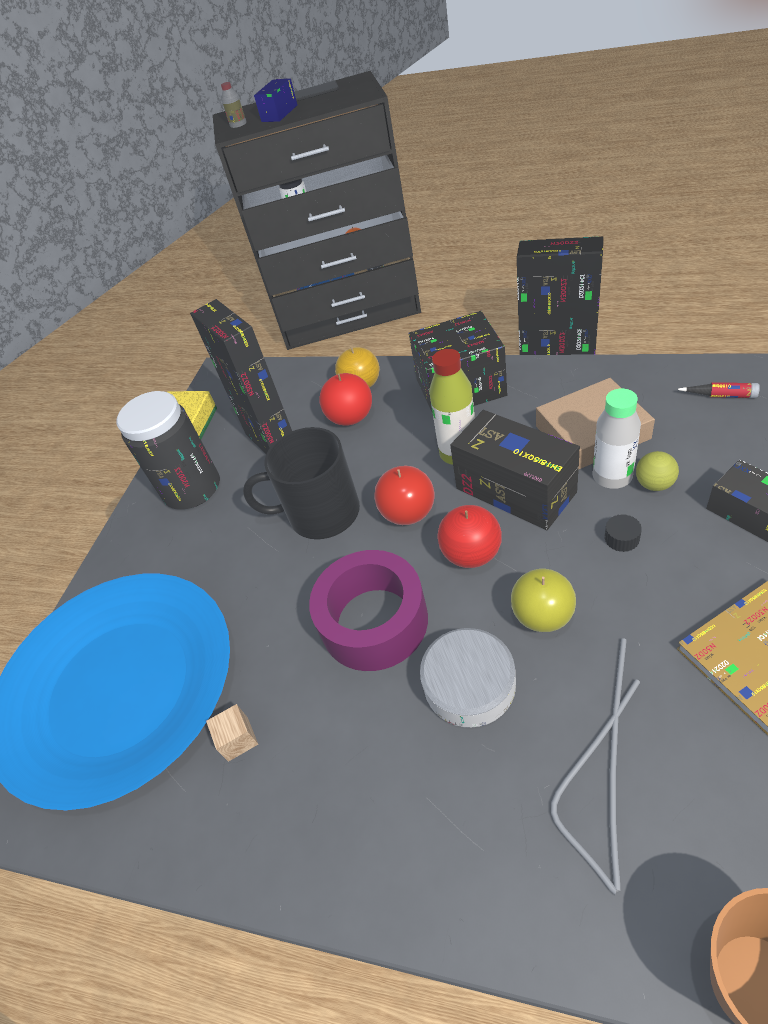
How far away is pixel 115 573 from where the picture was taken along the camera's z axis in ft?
2.592

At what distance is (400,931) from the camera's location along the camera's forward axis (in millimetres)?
503

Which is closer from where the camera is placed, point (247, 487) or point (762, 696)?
point (762, 696)

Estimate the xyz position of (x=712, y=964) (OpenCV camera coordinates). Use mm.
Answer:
(196, 270, 397)

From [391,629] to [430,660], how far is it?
46mm

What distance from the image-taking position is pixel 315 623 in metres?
0.637

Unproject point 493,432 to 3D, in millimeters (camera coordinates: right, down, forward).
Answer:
(119, -86, 723)

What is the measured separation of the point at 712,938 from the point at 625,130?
12.373ft

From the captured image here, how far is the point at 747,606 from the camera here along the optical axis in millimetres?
608

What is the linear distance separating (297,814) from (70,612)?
35.3 centimetres

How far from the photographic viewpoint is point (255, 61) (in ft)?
11.436

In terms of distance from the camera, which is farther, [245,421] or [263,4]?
[263,4]

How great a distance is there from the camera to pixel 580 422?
768mm

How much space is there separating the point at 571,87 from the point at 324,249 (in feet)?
8.385

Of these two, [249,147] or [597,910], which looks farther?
[249,147]

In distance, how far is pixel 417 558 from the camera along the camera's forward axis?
0.725 meters

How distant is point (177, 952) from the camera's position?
4.373 ft

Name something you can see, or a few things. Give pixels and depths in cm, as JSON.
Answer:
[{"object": "box", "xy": [242, 373], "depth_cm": 75.1}, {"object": "marker", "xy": [725, 390], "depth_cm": 78.4}]
